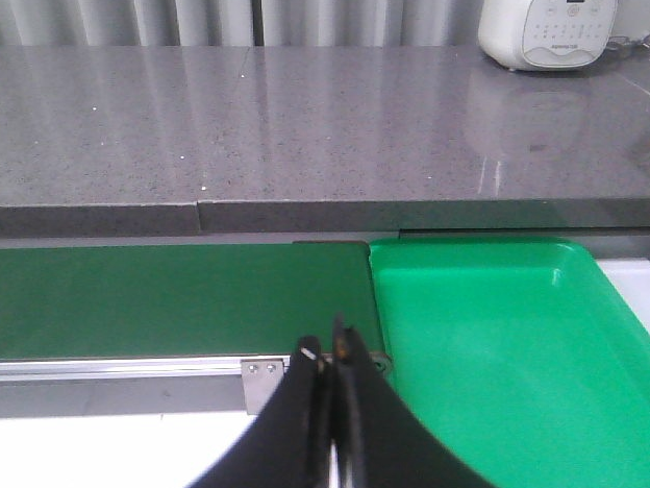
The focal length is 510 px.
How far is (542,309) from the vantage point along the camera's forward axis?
561 millimetres

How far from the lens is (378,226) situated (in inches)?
22.72

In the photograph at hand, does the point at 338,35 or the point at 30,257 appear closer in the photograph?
the point at 30,257

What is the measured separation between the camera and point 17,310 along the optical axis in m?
0.45

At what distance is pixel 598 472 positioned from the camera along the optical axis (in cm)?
40.9

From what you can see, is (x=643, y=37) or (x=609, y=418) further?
(x=643, y=37)

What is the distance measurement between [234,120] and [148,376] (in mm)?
434

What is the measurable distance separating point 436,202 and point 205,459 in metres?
0.34

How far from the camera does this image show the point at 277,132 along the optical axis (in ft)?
2.32

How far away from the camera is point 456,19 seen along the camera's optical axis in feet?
3.55

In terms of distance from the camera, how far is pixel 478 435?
0.43 m

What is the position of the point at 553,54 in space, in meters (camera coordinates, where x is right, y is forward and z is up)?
(0.391, 0.883, 0.324)

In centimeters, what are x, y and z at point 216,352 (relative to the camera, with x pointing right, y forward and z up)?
(-8.7, 41.3, -8.7)

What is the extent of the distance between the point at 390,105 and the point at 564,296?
38.7 cm

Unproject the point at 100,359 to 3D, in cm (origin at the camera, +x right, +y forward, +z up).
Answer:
(-17.7, 40.8, -9.1)

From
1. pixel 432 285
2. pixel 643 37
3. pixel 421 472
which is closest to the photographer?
pixel 421 472

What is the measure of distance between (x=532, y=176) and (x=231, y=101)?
46.1 cm

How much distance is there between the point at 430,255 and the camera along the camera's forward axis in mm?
602

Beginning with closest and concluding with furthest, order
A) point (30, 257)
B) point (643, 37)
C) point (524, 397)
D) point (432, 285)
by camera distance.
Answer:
point (524, 397) < point (30, 257) < point (432, 285) < point (643, 37)

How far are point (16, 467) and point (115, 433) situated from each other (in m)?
0.07

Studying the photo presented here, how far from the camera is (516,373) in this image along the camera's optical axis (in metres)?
0.49

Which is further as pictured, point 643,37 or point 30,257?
point 643,37

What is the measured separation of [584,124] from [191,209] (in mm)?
566
